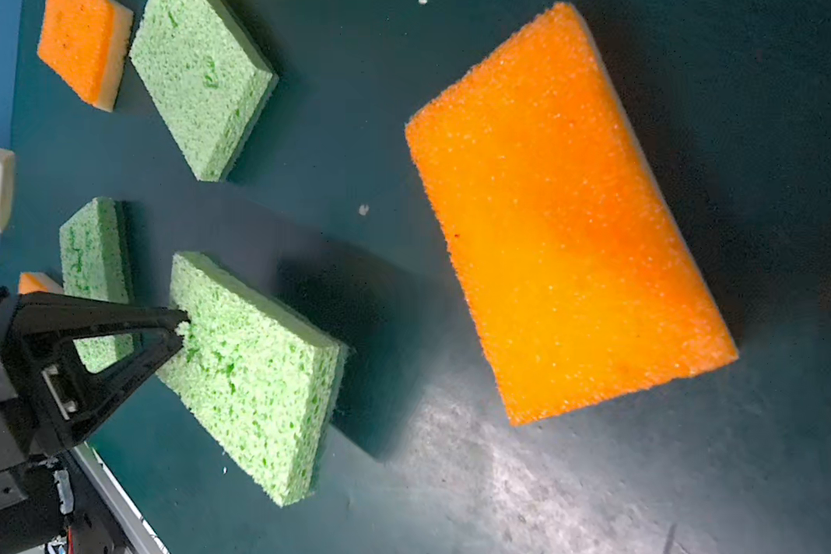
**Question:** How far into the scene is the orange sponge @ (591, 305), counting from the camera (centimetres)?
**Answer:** About 16.3 centimetres.

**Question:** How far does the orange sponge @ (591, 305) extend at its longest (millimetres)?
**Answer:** About 114 millimetres.

